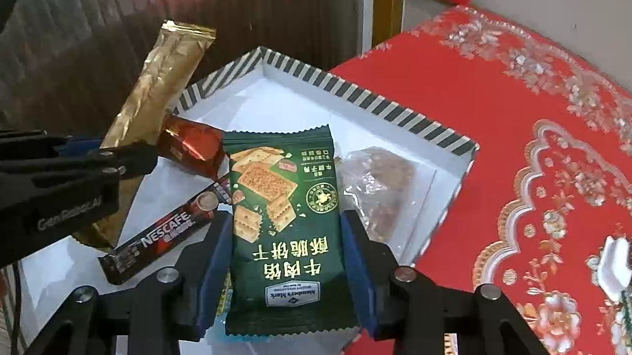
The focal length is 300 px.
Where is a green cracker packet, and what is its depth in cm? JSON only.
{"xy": [281, 173], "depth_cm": 13.2}
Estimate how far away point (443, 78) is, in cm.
29.6
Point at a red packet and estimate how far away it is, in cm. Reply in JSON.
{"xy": [194, 146], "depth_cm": 21.2}
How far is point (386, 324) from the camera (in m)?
0.061
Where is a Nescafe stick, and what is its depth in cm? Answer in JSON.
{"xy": [165, 240], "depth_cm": 17.8}
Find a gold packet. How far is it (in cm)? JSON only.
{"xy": [165, 76], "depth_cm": 18.8}
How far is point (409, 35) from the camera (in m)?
0.373
